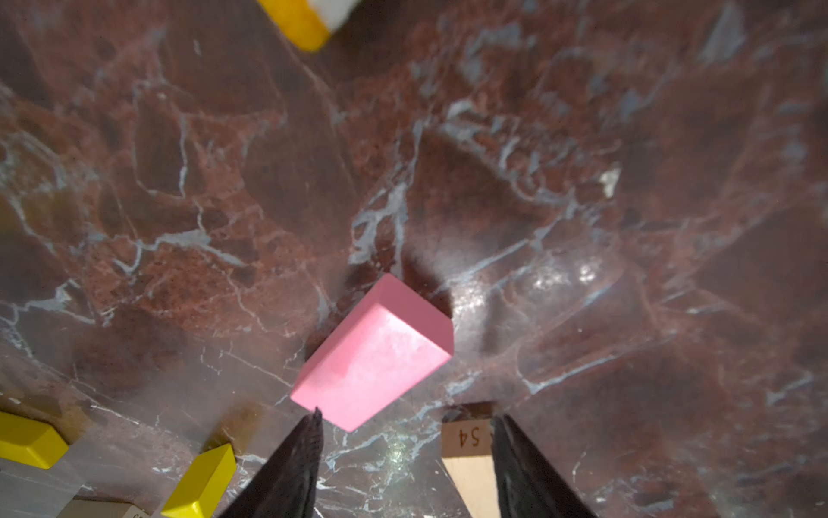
Q: how much do we shift the wrist sideways to center the fingers on the pink block @ (389, 344)
A: left 0.6 cm
Q: How should I move — left/right, up/down — so the gripper aims at the yellow block @ (202, 486)?
A: left 10.7 cm, down 8.0 cm
Q: How far forward along the gripper's pointing direction does the pink block @ (389, 344) sit relative to the gripper's fingertips?
A: approximately 0.6 cm
Q: Where does the pink block @ (389, 344) lie vertically with respect to the gripper's line of approach, according to the wrist camera?
A: up 2.7 cm
Q: How far is the yellow block @ (202, 486) beyond where the jaws currently end, along the gripper axis?
A: approximately 2.3 cm
